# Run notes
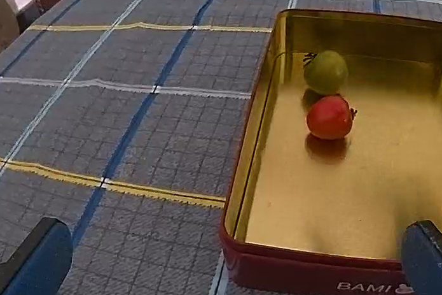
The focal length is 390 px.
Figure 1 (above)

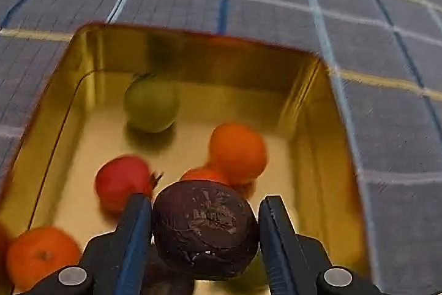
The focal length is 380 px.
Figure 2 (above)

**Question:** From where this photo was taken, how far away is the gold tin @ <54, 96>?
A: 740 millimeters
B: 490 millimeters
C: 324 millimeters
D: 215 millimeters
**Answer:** D: 215 millimeters

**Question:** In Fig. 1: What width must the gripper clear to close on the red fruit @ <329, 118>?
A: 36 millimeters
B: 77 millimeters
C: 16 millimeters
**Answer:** A: 36 millimeters

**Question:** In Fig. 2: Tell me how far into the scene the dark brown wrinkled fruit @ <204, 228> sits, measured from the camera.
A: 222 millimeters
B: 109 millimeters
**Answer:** B: 109 millimeters

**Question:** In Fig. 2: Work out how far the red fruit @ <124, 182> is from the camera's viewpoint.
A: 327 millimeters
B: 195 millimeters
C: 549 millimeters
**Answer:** B: 195 millimeters

